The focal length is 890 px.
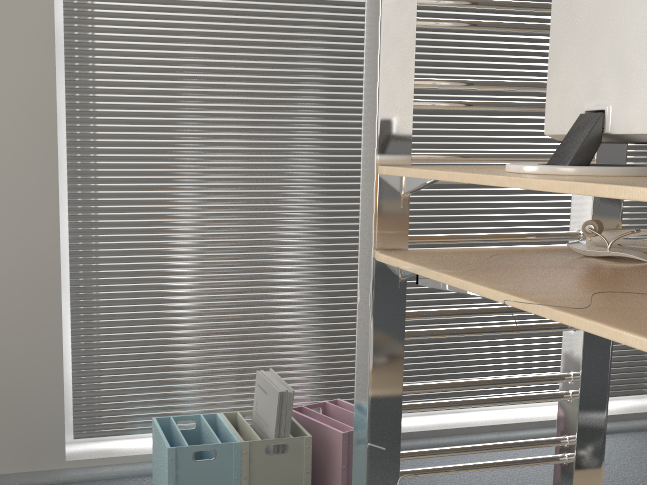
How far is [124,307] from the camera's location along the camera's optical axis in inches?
96.5

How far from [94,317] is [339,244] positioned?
75 centimetres

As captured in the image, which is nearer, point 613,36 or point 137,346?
point 613,36

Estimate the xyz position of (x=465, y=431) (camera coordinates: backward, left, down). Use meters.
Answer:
(-2.79, -0.44, 0.59)

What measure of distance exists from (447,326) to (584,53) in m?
1.51

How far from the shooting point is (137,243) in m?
2.45

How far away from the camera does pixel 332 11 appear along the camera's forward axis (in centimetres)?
256

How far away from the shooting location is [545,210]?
287cm

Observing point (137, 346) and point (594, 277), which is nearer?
point (594, 277)

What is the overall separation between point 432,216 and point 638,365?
3.06 ft

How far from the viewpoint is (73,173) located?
236 cm

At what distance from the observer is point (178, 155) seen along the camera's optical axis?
2.46 meters

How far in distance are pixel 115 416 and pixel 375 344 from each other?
1.09 m

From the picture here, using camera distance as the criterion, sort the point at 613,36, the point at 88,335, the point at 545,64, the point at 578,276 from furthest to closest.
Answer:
1. the point at 545,64
2. the point at 88,335
3. the point at 578,276
4. the point at 613,36

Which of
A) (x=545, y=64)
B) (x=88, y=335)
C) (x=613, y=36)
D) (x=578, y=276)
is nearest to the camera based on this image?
(x=613, y=36)

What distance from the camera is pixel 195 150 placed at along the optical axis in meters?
2.47

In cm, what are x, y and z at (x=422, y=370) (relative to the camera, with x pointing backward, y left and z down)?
(-279, -31, 40)

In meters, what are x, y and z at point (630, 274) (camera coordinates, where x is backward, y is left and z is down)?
(-1.42, -0.48, 0.05)

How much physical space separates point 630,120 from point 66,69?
157 cm

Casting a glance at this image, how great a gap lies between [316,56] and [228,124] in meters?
0.32

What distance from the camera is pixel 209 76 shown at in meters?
2.46

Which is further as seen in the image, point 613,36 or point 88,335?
point 88,335

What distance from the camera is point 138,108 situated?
2401 millimetres
